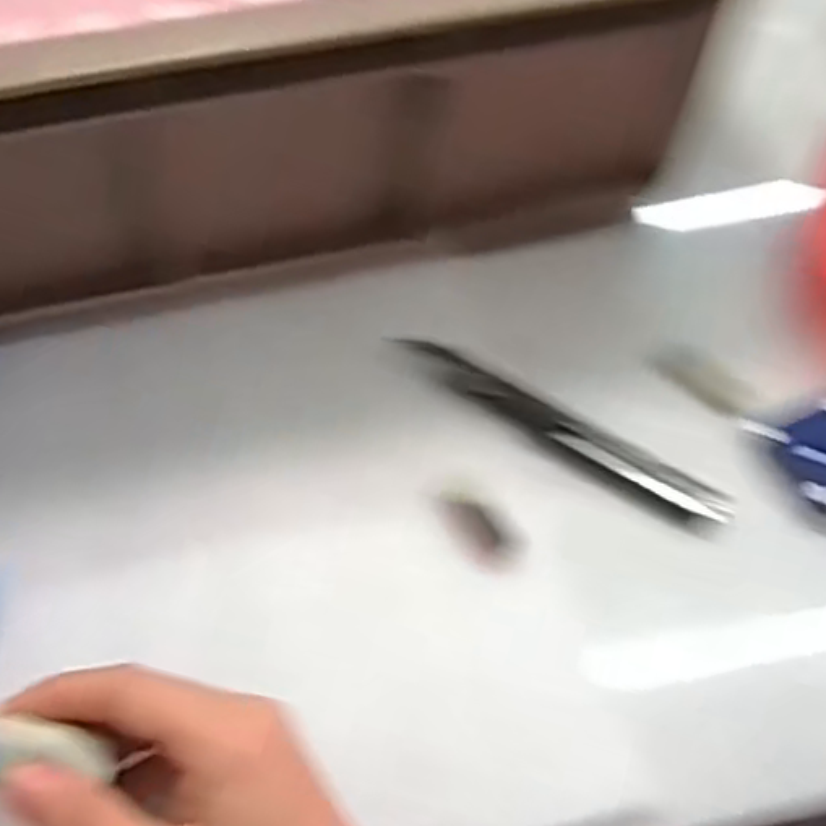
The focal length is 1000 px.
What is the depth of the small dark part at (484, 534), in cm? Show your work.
Opposite edges: (446, 491), (508, 565)
Actual size across the view ≈ 3.6 cm
Size in the image = √((508 - 446)² + (565 - 491)²) = 97 px
Depth = focal length × actual size / size in the image = 1000 × 3.6 / 97 = 37.1 cm
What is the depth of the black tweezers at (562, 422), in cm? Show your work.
Opposite edges: (395, 338), (730, 519)
Actual size across the view ≈ 14.9 cm
Size in the image = √((730 - 395)² + (519 - 338)²) = 381 px
Depth = focal length × actual size / size in the image = 1000 × 14.9 / 381 = 39.1 cm
